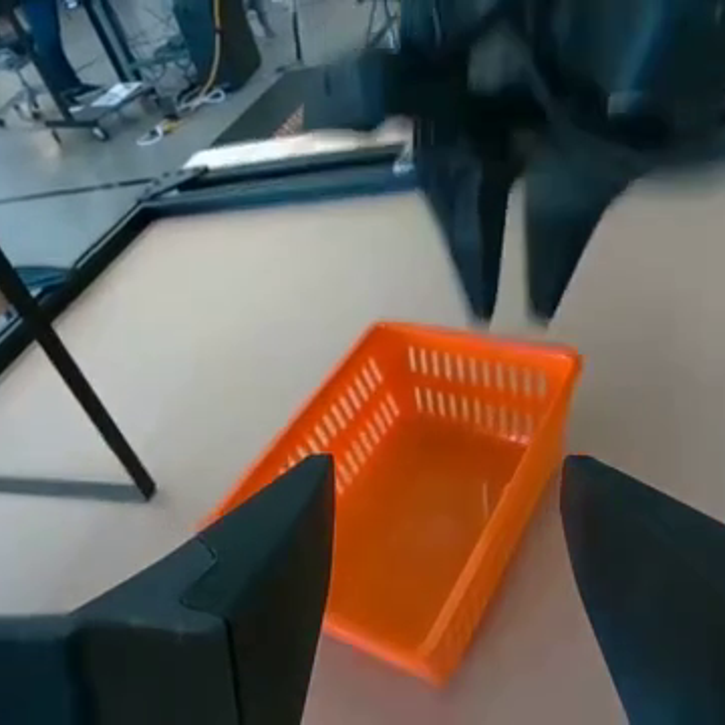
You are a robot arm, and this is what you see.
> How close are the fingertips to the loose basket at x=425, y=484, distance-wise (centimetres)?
About 21.8 cm straight-line.
